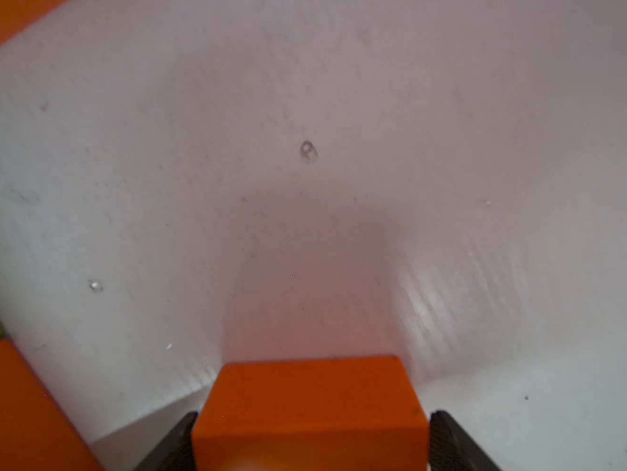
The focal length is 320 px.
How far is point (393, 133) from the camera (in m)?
0.09
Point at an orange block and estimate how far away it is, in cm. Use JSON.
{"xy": [308, 407], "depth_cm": 8.4}
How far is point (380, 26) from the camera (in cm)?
8.6
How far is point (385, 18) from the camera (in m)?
0.09
